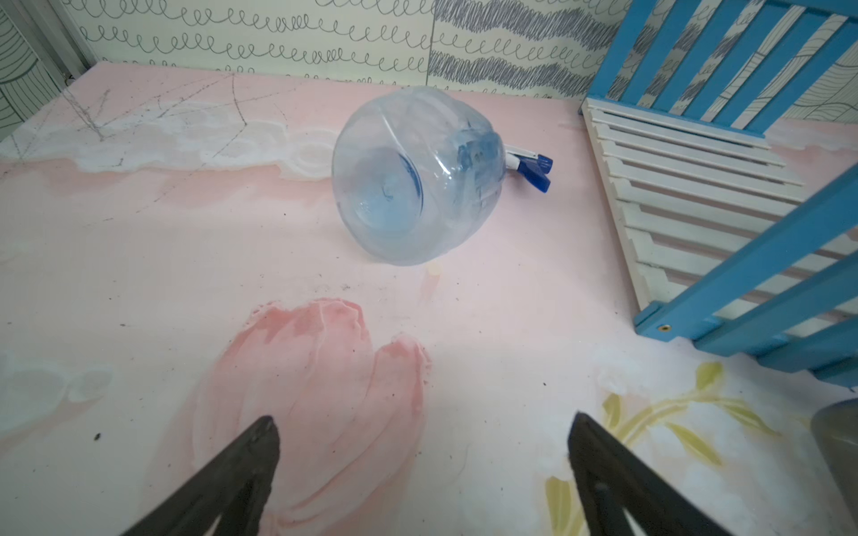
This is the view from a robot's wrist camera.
From the end effector fingertips to the light-blue bottle at (418,151) it is 10.9 centimetres.
